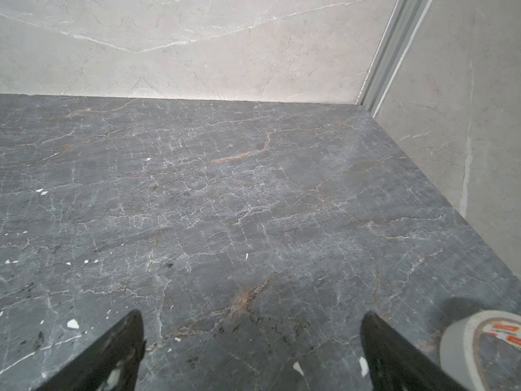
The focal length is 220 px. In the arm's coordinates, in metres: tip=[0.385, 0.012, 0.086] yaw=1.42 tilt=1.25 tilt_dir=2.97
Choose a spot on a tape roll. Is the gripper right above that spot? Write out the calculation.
Tape roll: at (483, 321)
Going straight down, the gripper lands at: (240, 360)
Gap right in the picture ≈ 0.172 m
Gap up in the picture ≈ 0.020 m
Picture right, in the arm's axes = (cos(yaw), sin(yaw)) = (cos(1.42), sin(1.42)) = (0.150, 0.989)
Picture up, in the arm's axes = (-sin(yaw), cos(yaw)) = (-0.989, 0.150)
Move = gap right * picture right + gap up * picture up = 0.172 * (0.150, 0.989) + 0.020 * (-0.989, 0.150) = (0.006, 0.173) m
New position = tip + move = (0.385, 0.012) + (0.006, 0.173) = (0.391, 0.185) m
Distance to move = sqrt(0.006^2 + 0.173^2) = 0.173 m
Lined up (within 0.02 m)? 0.173 >= 0.02, so no
